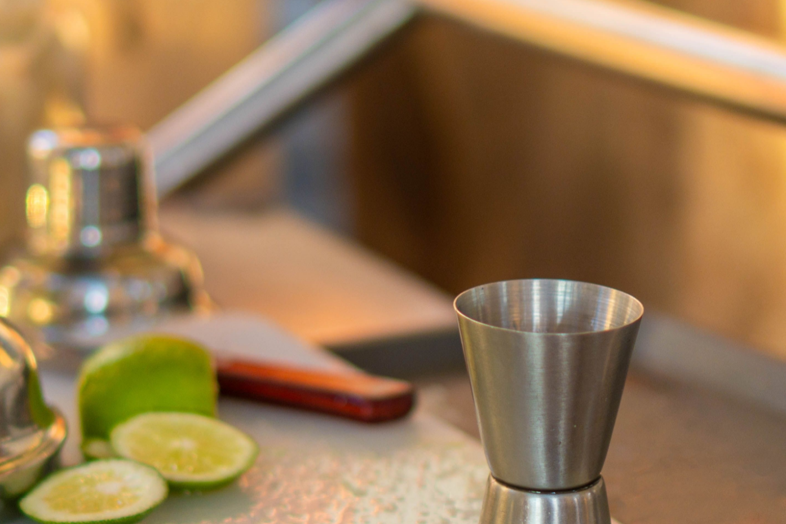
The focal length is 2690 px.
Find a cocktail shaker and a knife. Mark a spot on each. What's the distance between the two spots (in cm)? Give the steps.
Cocktail shaker: pixel (90, 246), depth ≈ 82.5 cm
Knife: pixel (317, 389), depth ≈ 75.0 cm
Difference across the image ≈ 8.8 cm
Depth difference = 82.5 − 75.0 = 7.5 cm
Total distance = √(difference across the image² + depth difference²) = √(8.8² + 7.5²) = 11.6 cm
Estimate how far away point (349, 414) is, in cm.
74.5
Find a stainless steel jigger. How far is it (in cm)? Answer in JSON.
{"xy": [545, 441], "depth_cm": 60.8}
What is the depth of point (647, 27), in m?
0.818
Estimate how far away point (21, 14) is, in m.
0.909
